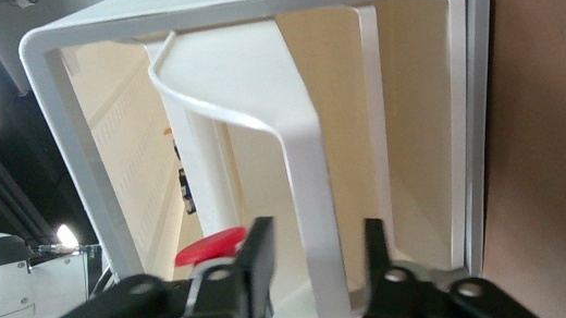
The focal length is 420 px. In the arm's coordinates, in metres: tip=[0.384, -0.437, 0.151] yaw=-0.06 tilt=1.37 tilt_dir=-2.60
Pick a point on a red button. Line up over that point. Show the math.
Red button: pixel (217, 245)
Spot straight below the gripper: (319, 256)
Offset right in the picture ≈ -0.030 m
Offset up in the picture ≈ -0.021 m, after correcting for the viewing angle (in raw pixels, the point is above the landing spot)
Picture right, in the arm's axes = (cos(yaw), sin(yaw)) = (cos(-0.06), sin(-0.06)) = (0.998, -0.060)
Picture up, in the arm's axes = (-sin(yaw), cos(yaw)) = (0.060, 0.998)
Move = offset right · picture right + offset up · picture up = -0.030 · (0.998, -0.060) + (-0.021) · (0.060, 0.998) = (-0.031, -0.019) m
Target = tip + move = (0.384, -0.437) + (-0.031, -0.019) = (0.353, -0.456) m
Length of the move = √((-0.031)² + (-0.019)²) = 0.036 m
Lined up before moving (within 0.02 m)? 0.036 ≥ 0.02, so no
